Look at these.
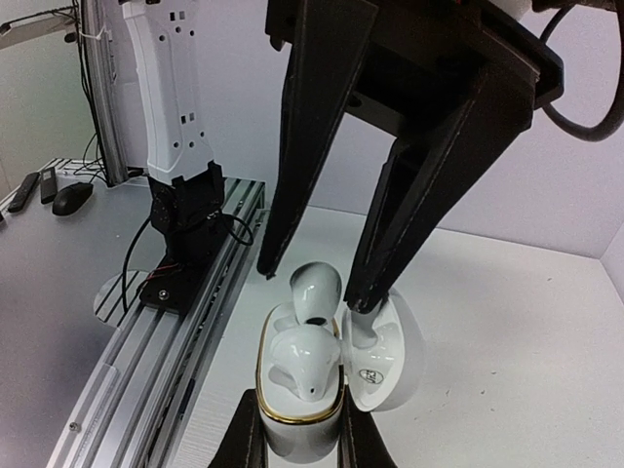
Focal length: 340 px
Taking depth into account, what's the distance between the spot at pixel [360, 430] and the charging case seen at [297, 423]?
0.015 m
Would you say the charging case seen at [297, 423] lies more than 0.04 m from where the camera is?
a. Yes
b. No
a
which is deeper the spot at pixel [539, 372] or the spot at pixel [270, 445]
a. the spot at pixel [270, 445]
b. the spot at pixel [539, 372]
b
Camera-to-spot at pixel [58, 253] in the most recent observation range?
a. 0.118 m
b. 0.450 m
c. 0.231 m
b
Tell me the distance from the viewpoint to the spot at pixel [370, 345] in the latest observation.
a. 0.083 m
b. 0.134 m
a
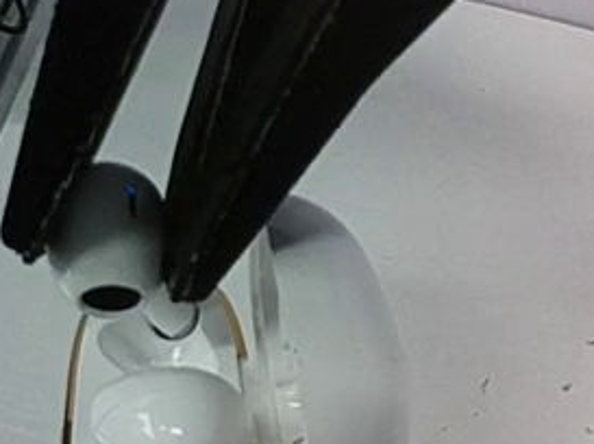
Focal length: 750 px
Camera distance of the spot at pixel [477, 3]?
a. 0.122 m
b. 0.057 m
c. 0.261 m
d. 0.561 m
d
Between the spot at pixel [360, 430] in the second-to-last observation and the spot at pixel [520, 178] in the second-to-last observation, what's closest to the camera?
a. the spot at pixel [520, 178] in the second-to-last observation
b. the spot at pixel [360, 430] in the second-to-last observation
b
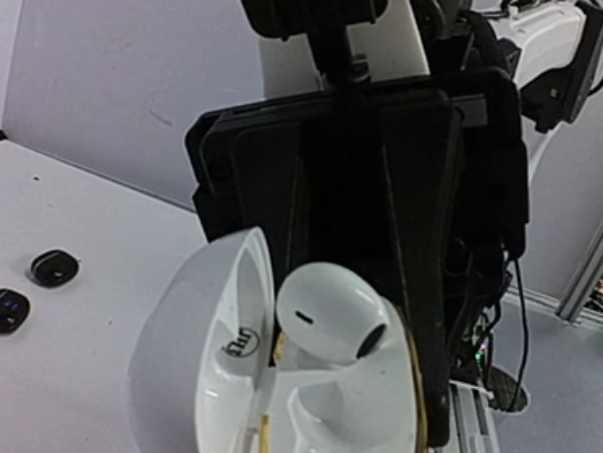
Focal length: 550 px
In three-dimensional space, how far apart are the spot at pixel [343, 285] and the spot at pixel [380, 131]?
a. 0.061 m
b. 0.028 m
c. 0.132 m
a
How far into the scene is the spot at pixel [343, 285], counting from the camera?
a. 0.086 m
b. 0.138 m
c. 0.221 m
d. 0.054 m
a
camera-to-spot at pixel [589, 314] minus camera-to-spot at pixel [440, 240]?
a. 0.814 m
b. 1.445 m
a
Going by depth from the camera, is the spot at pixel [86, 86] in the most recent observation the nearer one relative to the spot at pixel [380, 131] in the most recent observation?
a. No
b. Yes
a
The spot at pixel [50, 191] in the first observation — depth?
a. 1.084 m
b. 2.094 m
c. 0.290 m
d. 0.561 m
d
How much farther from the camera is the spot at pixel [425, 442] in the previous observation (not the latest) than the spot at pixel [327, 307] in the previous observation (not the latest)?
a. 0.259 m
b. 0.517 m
a
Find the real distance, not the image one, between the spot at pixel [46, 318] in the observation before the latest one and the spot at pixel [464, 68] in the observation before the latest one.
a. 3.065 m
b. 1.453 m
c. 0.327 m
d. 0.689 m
c
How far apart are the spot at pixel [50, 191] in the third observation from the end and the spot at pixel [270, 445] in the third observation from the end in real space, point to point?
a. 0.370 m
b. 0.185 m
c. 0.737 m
c
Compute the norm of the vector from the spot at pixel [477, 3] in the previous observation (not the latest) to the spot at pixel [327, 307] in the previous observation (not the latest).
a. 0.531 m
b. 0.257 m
a
